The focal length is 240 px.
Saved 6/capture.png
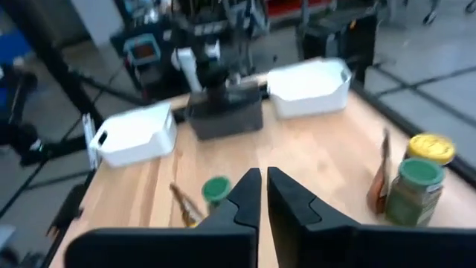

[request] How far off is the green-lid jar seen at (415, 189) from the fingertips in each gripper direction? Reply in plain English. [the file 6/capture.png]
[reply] 0.20 m right, 0.11 m down and 0.15 m forward in the hand's frame.
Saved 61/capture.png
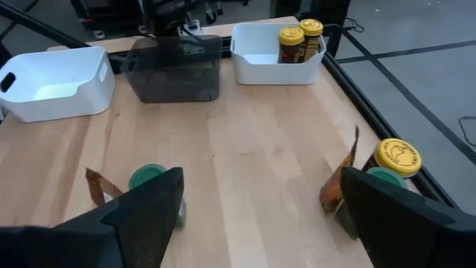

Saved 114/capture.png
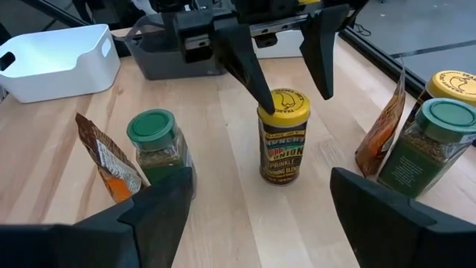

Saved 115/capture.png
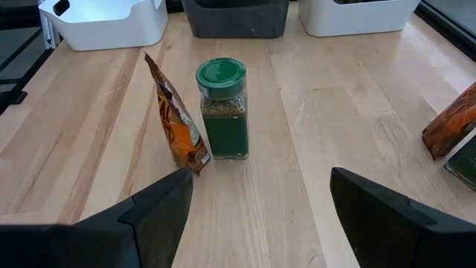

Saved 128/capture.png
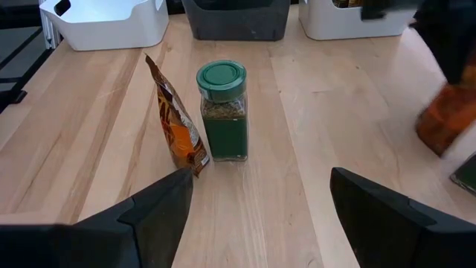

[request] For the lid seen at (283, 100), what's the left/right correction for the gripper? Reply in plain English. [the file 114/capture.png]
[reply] My estimate is 0.03 m right.
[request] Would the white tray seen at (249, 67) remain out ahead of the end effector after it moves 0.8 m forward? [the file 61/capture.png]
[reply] No
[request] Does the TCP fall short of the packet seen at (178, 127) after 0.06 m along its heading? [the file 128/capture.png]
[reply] Yes
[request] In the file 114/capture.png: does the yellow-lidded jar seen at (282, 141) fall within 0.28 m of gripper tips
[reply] Yes
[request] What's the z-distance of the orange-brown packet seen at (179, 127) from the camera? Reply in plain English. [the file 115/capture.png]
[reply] It's about 0.21 m away.
